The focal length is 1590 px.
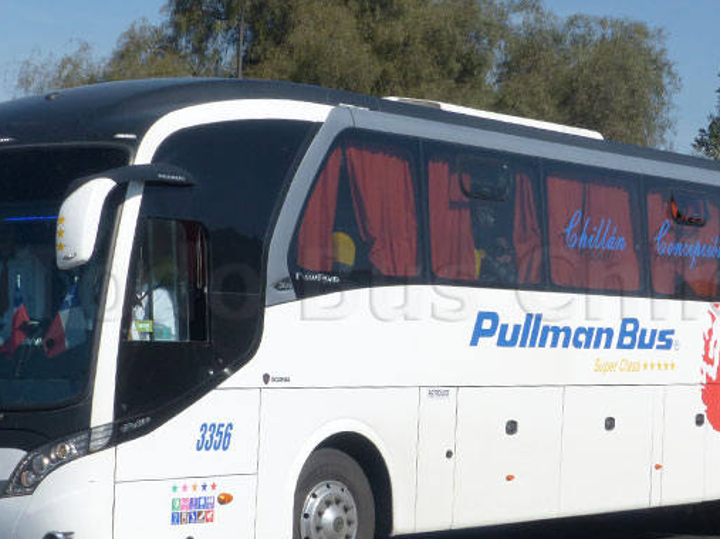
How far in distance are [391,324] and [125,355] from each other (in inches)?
105

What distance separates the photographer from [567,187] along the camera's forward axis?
1390cm

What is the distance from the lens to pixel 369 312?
11550mm

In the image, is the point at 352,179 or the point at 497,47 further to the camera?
the point at 497,47

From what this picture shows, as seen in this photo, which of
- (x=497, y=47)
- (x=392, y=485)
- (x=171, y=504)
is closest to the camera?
(x=171, y=504)

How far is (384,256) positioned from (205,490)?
2523mm

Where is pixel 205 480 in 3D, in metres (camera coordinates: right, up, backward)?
(-0.98, -1.34, -10.06)

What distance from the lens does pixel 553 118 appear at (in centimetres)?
5044

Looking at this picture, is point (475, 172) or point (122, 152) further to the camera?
point (475, 172)

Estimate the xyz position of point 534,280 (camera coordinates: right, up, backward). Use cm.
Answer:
(146, -9, -1331)

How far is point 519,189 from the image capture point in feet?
43.5

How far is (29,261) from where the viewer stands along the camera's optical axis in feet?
32.3

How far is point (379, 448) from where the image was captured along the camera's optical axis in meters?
11.6

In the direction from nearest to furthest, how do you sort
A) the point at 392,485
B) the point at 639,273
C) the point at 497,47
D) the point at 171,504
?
1. the point at 171,504
2. the point at 392,485
3. the point at 639,273
4. the point at 497,47

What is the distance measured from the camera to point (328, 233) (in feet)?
36.8

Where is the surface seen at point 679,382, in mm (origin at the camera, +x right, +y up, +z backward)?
(3051, -1078, -15228)

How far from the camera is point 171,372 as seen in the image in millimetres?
9936

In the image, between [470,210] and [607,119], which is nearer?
[470,210]

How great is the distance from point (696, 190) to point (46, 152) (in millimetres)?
7744

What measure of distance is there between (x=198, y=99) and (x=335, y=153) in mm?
1269

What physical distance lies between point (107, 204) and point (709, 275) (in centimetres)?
777

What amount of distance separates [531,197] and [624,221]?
1573mm

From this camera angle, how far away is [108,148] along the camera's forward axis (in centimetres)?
1006
